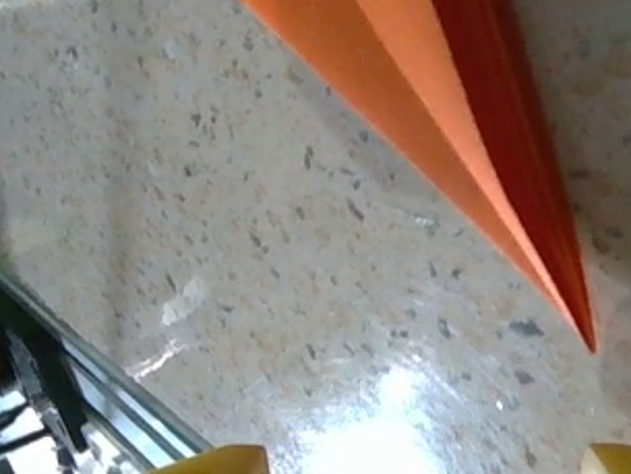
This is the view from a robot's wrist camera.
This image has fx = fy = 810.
### How far would I have to move to get from pixel (301, 263) to pixel (106, 150) in a straight line, in cm? Just the number.
7.9

### From pixel (534, 19), how far is pixel (288, 160), in cm? Just the number.
6.2

### How far back from the lens is pixel (288, 160), in cm? Just the number.
13.7

### For this image, determine the depth of pixel (398, 92). Give it in cm. Just the number.
10.1

